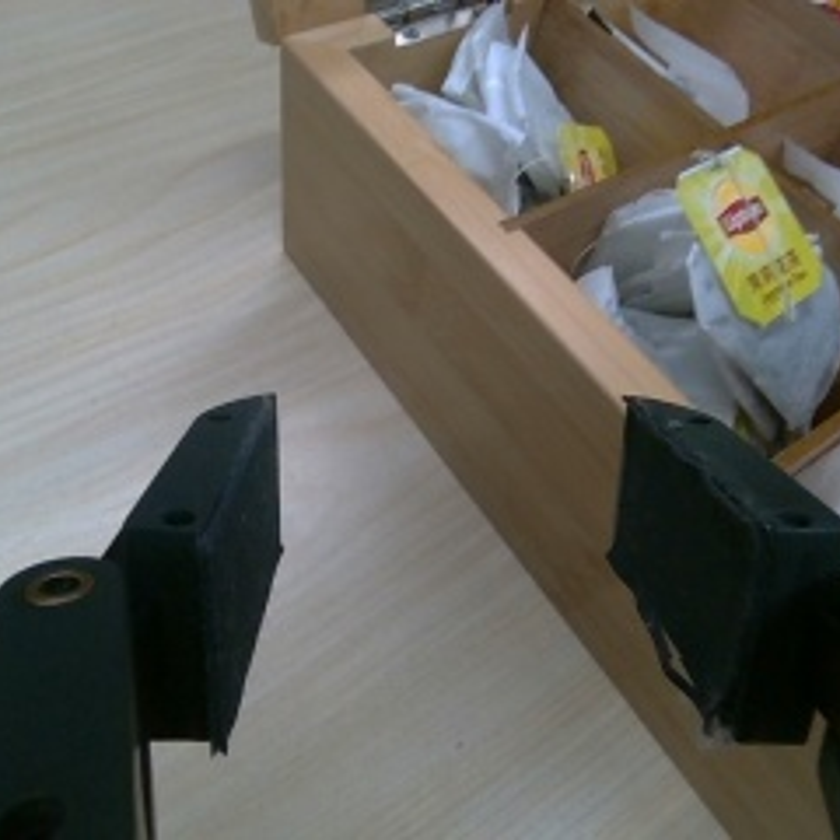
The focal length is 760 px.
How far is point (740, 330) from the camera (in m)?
0.142
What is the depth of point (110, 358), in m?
0.223
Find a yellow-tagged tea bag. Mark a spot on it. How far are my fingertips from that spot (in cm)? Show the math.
Where the fingertips would meet: at (453, 470), depth ≈ 11.4 cm
Yellow-tagged tea bag: at (761, 253), depth ≈ 14.6 cm
Ahead = object depth − fingertip depth = 14.6 − 11.4 = 3.2 cm
Right of the fingertips ≈ 6.2 cm
Down from the fingertips ≈ -4.0 cm
Distance = √(ahead² + right² + down²) = √(3.2² + 6.2² + (-4.0)²) = 8.0 cm
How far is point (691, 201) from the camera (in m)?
0.143
